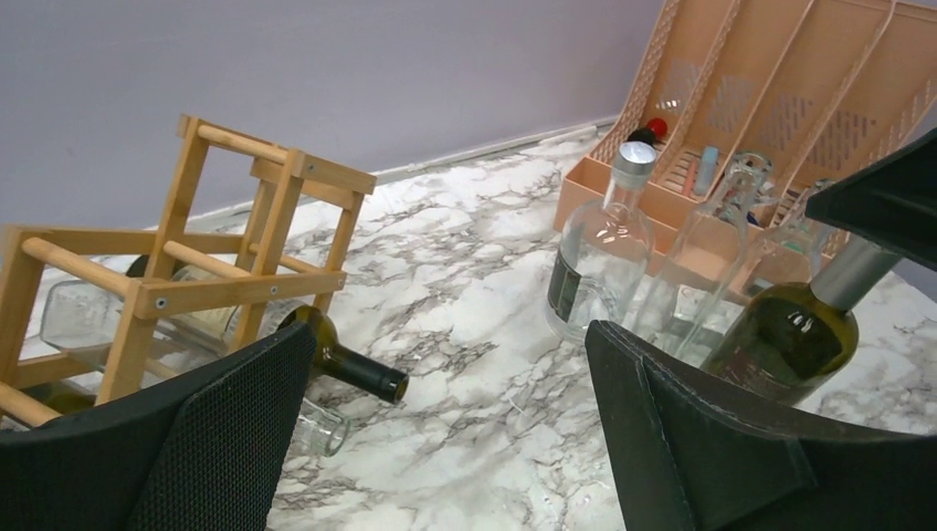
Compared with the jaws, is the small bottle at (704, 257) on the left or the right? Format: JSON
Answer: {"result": "right"}
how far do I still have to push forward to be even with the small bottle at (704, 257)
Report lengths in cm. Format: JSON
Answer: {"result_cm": 19.8}
